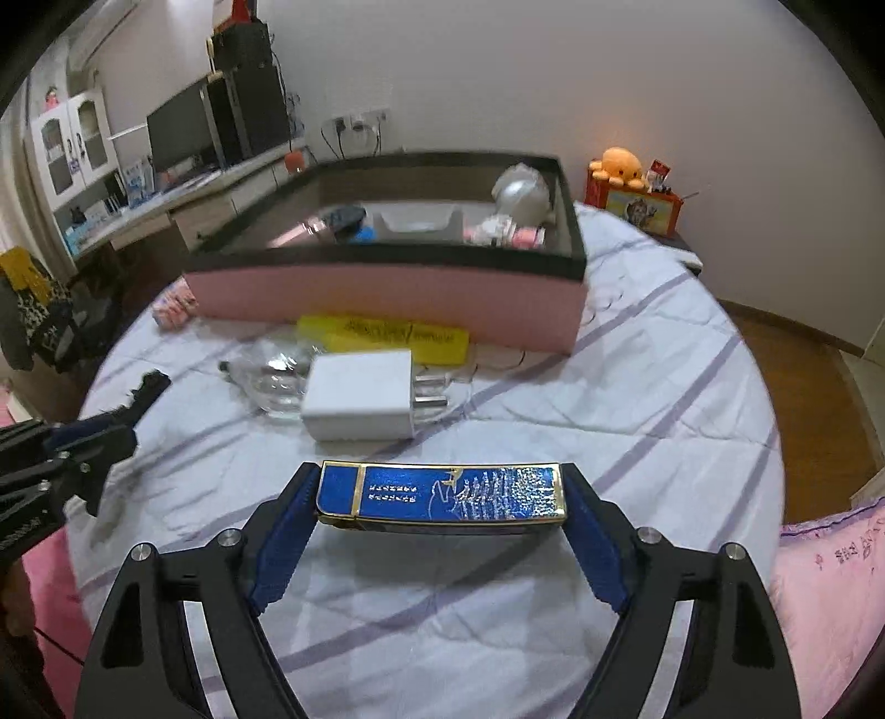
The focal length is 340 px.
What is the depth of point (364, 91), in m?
0.889
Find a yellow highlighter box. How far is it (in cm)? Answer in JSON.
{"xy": [388, 335], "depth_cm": 17.7}
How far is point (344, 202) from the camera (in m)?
0.349
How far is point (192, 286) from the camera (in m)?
0.207
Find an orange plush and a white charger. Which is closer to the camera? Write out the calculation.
Orange plush: at (617, 163), depth ≈ 79.6 cm
White charger: at (360, 401), depth ≈ 13.7 cm
Compare the depths: 13.7 < 79.6
Closer: white charger
